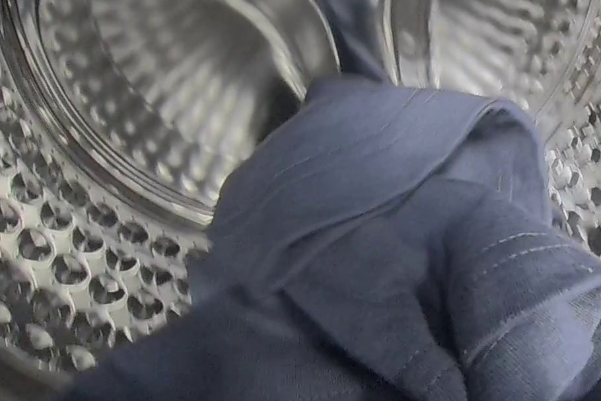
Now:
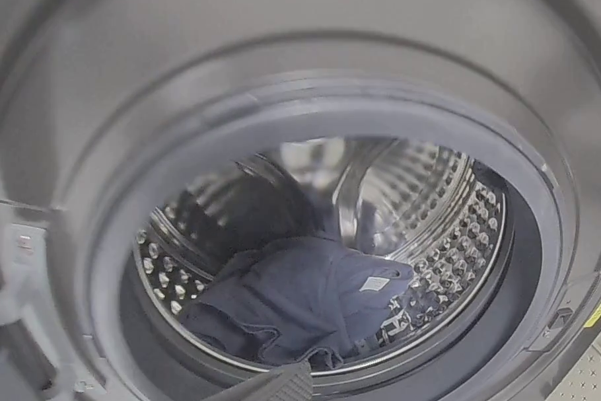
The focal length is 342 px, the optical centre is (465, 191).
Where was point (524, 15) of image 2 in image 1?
out of view
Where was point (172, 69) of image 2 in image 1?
out of view
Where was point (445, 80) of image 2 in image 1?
out of view
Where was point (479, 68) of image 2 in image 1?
out of view
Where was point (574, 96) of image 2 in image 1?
out of view
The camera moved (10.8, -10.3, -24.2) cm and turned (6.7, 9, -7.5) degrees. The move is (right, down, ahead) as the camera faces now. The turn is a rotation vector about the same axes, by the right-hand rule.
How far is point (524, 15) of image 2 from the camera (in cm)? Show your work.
Match in image 1: out of view, so can't triangulate
Estimated depth ≈ 14.5 cm
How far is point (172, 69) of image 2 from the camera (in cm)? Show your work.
Match in image 1: out of view, so can't triangulate
Estimated depth ≈ 9.7 cm
